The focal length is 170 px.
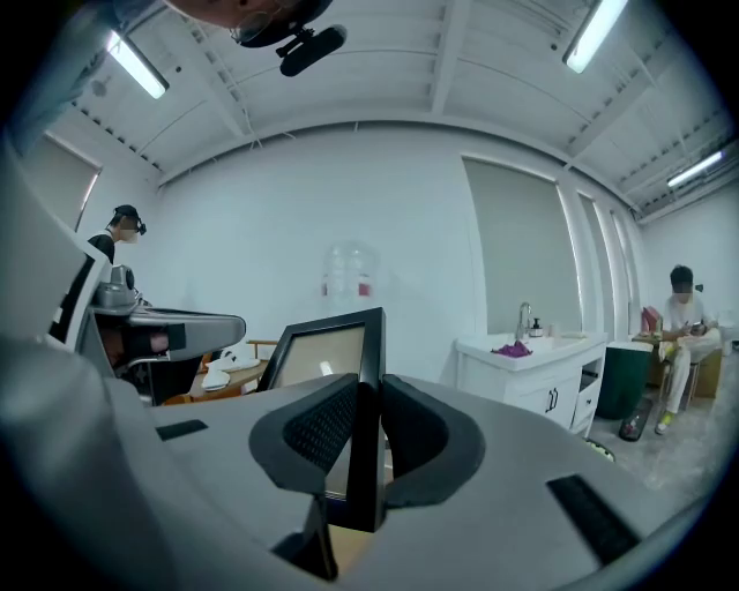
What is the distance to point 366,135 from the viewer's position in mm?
1324

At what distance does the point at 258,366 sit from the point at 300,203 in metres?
1.20

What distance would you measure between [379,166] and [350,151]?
328 millimetres

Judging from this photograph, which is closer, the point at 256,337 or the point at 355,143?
the point at 256,337

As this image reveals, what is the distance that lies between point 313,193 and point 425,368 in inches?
60.35

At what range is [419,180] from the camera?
4.022ft

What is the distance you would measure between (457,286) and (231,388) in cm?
133.7

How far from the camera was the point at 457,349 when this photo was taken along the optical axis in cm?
101.1

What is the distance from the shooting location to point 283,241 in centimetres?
121.5

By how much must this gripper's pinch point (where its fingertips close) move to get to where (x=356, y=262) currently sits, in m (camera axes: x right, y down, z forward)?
(-0.068, -0.181, 0.703)

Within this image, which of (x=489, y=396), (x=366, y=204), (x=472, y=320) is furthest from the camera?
(x=366, y=204)

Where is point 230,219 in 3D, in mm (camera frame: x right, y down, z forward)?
(-1305, -645, 1282)

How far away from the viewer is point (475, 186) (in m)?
1.29

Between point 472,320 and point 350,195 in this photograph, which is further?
point 350,195

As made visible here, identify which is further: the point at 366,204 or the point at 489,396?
the point at 366,204

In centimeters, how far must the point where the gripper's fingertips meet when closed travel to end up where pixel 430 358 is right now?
108.7

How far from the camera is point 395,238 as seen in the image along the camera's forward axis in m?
1.17

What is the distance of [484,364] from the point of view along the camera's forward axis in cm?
76.2

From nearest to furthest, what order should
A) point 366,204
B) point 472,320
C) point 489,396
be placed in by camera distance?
point 489,396
point 472,320
point 366,204

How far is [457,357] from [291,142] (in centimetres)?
240.6

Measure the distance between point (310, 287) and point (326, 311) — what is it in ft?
1.41

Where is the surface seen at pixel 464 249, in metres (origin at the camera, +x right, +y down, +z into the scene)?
(0.657, -0.284, 1.139)

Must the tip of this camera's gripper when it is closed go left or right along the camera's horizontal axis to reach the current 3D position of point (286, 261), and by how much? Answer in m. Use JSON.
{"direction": "left", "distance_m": 0.616}

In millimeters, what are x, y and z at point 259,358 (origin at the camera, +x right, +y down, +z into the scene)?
(-772, 470, 1027)

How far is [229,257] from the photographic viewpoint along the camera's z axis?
1.23 metres

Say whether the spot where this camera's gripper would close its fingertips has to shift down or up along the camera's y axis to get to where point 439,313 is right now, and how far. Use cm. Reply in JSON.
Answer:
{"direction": "down", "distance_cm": 10.1}

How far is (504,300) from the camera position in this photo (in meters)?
1.15
